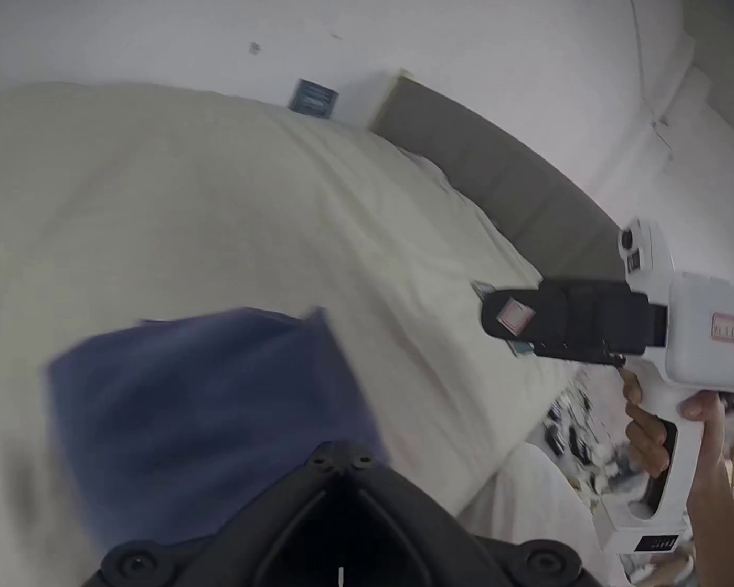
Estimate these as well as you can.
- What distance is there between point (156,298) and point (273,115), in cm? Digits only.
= 73.5
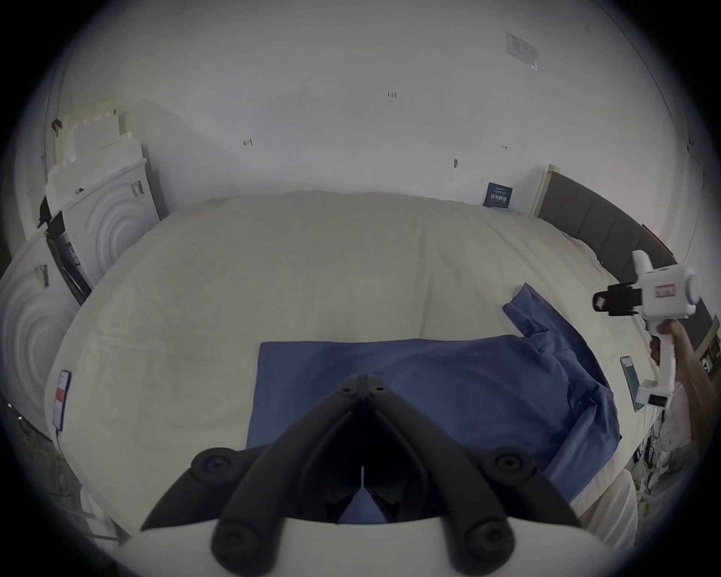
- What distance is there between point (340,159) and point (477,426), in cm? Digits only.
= 101.2
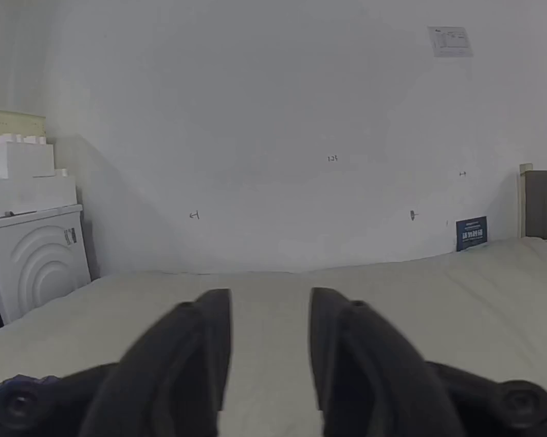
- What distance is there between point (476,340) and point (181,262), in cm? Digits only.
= 122.4
